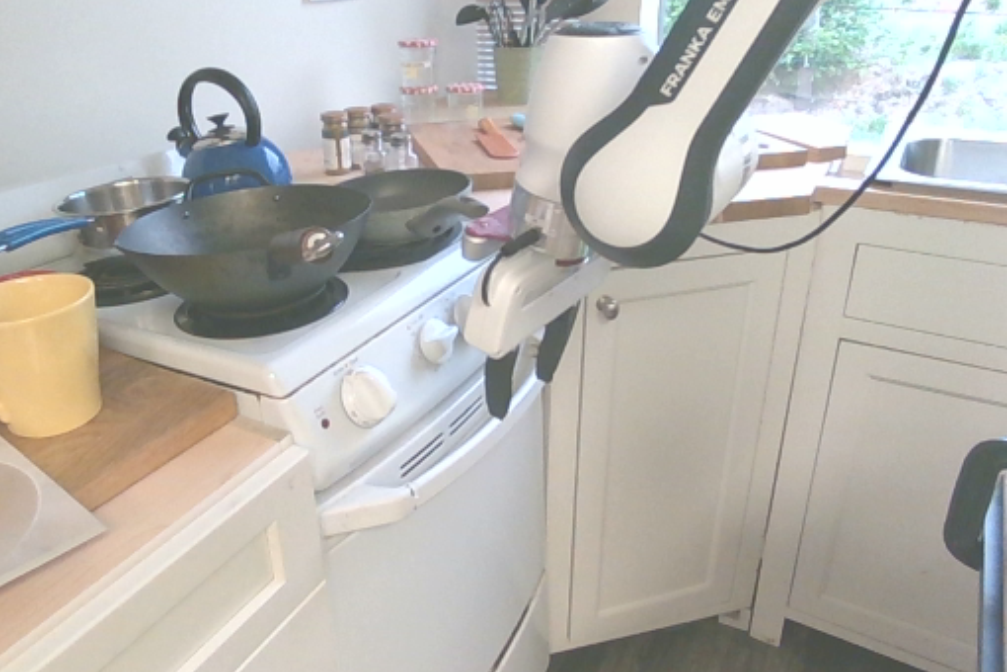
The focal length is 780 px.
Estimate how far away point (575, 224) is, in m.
0.526
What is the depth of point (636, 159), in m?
0.481
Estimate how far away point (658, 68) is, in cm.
46.8
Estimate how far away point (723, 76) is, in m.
0.450
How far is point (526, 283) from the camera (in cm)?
62.6
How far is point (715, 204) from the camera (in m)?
0.512
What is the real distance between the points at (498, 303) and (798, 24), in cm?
28.5
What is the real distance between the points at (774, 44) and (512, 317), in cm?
28.1
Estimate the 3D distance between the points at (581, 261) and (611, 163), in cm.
18.5
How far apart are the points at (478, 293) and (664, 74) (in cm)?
23.1
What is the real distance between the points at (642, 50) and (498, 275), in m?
0.197
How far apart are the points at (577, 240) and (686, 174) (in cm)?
16.7
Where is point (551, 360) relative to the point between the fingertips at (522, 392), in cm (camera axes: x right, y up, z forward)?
3.1, 3.0, 1.4
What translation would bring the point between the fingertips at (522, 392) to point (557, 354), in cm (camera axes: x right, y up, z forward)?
3.6, 3.6, 0.7
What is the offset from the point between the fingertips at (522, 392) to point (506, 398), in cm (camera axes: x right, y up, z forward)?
-2.1, 0.2, -5.5
